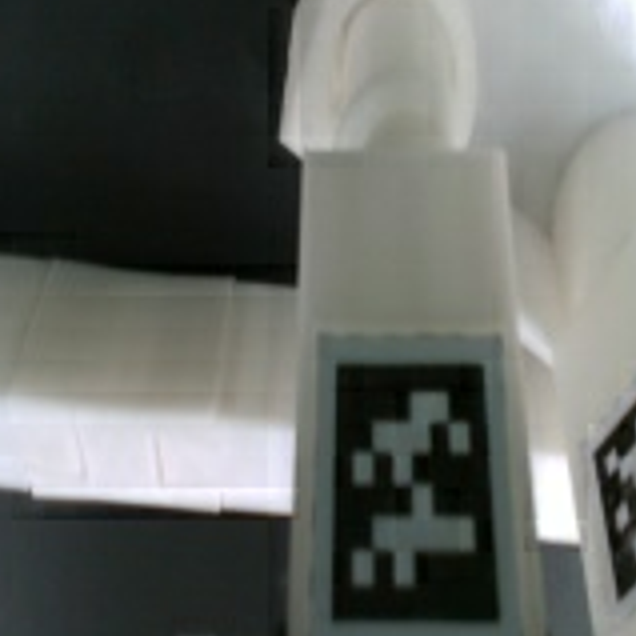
Prompt: Next: the spot at (146, 618) or the spot at (534, 102), which is closer to the camera?
Response: The spot at (534, 102).

Prompt: How far is the spot at (282, 386) away from the spot at (2, 194) in cm?
Response: Approx. 8.0 centimetres.

Prompt: please estimate depth for the spot at (282, 386)
In cm, please.
Response: Approx. 16.3 centimetres.

Prompt: What's the spatial distance between the spot at (146, 618) and the spot at (566, 338) in cm?
Response: Approx. 17.6 centimetres.

Prompt: Is the spot at (110, 546) more than 10 centimetres from where the picture was taken? Reply YES or NO.
Response: YES.

Prompt: The spot at (626, 18) vs the spot at (2, 194), which is nearer the lens?
Response: The spot at (626, 18).

